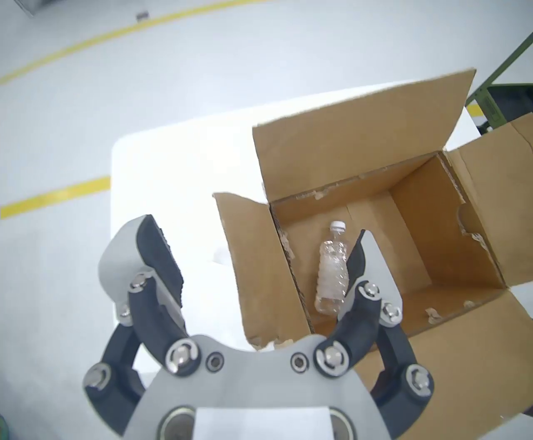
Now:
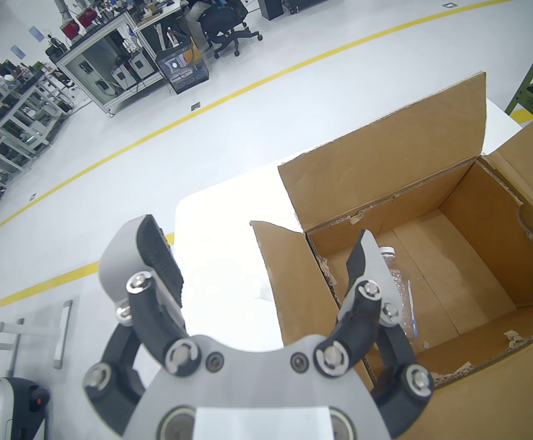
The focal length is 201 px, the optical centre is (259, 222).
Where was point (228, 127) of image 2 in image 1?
[183, 52]
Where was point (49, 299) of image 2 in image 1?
out of view
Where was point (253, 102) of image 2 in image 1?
[217, 27]
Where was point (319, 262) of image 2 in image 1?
[280, 236]
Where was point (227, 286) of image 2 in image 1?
[177, 247]
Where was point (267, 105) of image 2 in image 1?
[233, 35]
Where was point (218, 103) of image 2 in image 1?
[173, 18]
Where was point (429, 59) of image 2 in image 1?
[406, 30]
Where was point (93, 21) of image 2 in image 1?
out of view
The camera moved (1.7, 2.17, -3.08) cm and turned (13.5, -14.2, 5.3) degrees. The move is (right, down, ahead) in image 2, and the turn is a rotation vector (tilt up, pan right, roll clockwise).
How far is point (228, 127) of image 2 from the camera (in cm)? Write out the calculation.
In image 1: (183, 52)
Lens distortion: too large to triangulate
Depth by eye ≈ 183.1 cm
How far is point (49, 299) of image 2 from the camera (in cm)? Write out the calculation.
In image 1: out of view, so can't triangulate
Depth by eye ≈ 155.3 cm
